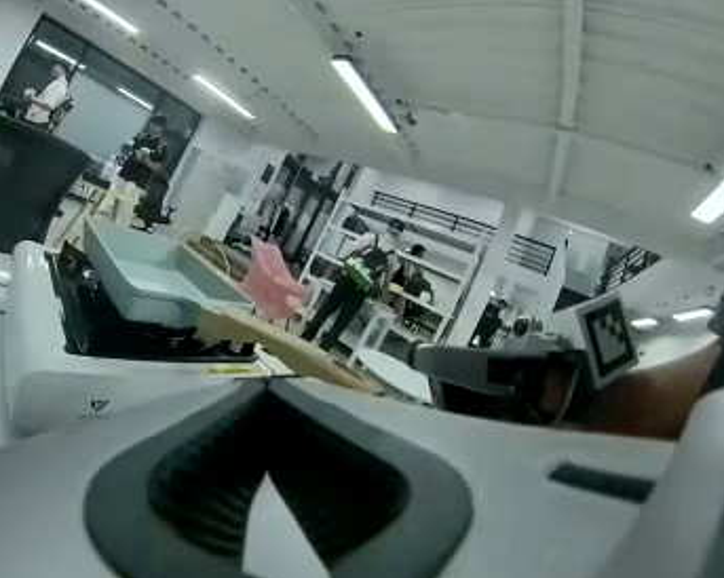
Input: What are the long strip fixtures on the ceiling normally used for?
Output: Lighting the room.
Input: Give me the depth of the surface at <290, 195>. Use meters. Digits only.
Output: 4.61
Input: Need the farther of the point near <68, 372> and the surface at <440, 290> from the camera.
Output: surface at <440, 290>
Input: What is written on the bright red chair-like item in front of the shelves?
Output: That item is pink, and no writing is visible on it.
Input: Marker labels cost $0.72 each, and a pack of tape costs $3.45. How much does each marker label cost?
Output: Each marker label costs $0.72.
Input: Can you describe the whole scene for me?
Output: This is a tilted, wide-angle view of a bright indoor workspace with a white ceiling, strip lights and several people in the background. Shelving stands further back, with cluttered surfaces and assorted items nearer the camera. A dark-rimmed opening on a pale surface fills the bottom of the view.
